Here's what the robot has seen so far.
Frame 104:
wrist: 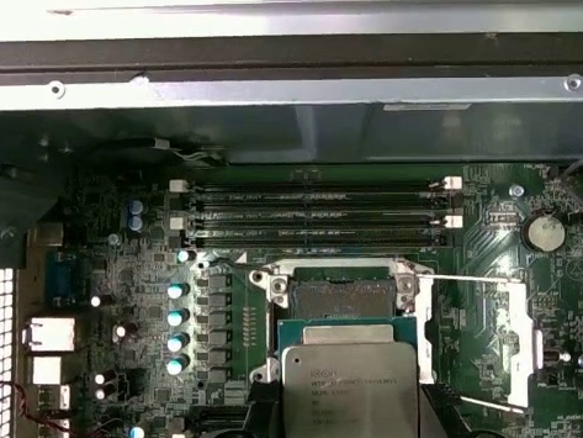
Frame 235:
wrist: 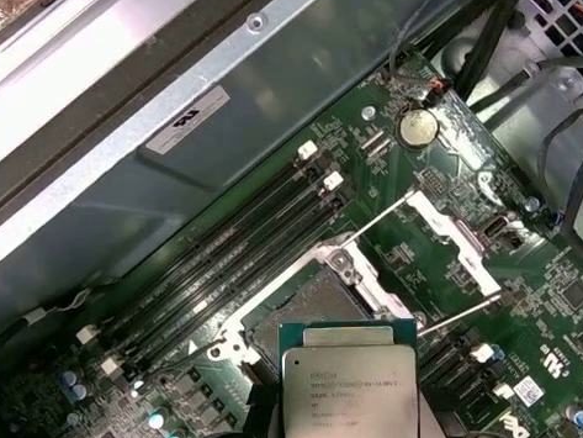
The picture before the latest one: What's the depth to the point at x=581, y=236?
10.4 inches
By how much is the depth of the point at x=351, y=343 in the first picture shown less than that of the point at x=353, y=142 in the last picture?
4.4 inches
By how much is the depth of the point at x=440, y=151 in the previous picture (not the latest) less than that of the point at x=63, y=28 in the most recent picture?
2.5 inches
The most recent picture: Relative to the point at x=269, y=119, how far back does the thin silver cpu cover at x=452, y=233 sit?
1.4 inches
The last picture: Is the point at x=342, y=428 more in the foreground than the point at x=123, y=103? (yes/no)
no
